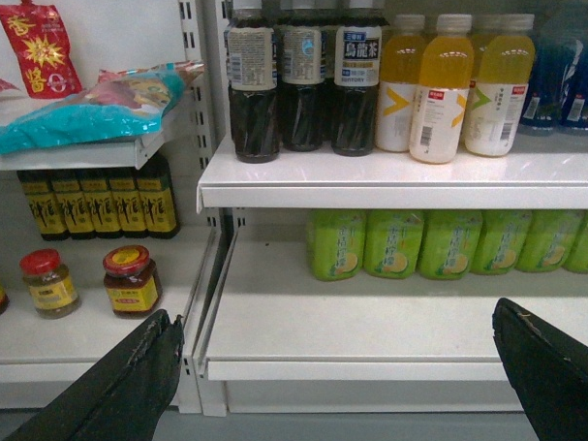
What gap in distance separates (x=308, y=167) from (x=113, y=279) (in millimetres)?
355

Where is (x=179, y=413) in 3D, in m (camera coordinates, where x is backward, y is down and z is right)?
(-0.707, 0.357, -0.212)

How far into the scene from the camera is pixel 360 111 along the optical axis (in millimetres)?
553

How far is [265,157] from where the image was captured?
1.837 ft

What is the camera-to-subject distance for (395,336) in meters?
0.619

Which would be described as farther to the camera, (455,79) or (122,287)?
(122,287)

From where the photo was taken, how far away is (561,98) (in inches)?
25.46

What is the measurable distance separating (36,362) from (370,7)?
702 mm

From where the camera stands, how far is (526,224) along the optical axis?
69.5 centimetres

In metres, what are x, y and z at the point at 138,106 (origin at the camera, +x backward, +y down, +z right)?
(-0.480, -0.141, -0.192)

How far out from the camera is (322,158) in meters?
0.579

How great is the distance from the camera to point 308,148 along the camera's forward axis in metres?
0.603

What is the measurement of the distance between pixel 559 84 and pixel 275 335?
24.42 inches

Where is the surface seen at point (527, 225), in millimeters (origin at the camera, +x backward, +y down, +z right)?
(-699, 9, 423)

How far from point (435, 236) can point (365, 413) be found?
1.147ft

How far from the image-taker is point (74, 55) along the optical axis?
73.5 centimetres

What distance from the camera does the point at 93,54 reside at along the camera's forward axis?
0.740 m

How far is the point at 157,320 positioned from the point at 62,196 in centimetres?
85.7

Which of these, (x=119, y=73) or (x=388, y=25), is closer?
(x=388, y=25)

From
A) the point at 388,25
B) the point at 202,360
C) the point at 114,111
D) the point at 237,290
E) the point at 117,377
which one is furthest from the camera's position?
the point at 237,290

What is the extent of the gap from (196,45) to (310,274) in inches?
19.58

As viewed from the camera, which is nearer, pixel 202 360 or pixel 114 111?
pixel 114 111

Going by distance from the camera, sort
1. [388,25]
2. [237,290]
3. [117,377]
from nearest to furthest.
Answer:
[117,377] → [388,25] → [237,290]
